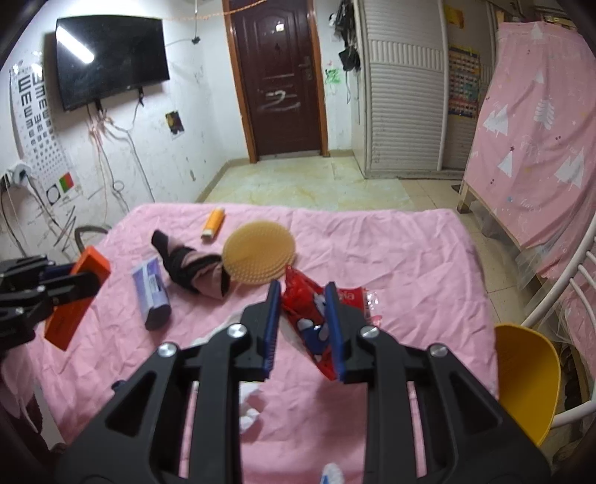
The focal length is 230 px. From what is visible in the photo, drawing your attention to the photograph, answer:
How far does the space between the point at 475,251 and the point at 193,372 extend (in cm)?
29.5

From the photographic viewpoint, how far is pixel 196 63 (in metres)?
1.59

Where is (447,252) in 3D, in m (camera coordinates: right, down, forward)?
(0.154, 0.019, 0.207)

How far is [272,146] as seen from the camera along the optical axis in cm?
246.5

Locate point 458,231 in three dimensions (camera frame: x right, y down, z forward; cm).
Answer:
(19.2, -0.4, 23.5)

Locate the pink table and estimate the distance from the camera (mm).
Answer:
(409,261), 214 mm

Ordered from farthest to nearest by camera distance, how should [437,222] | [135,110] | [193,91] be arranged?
[193,91], [135,110], [437,222]

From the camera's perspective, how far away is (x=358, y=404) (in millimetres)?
123

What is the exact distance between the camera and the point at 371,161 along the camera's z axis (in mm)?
1869

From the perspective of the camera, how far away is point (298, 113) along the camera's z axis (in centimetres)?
220.3

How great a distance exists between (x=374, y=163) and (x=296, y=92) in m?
1.11

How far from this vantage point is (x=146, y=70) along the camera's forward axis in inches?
35.90

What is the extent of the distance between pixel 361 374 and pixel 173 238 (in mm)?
232

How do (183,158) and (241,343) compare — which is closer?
(241,343)

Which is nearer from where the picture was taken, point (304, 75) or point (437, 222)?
point (437, 222)

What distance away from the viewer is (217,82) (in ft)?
6.27

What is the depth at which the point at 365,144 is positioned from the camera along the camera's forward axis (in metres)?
1.77

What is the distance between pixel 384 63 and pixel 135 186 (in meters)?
1.93

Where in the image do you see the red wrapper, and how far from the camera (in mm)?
[311,320], 115 mm
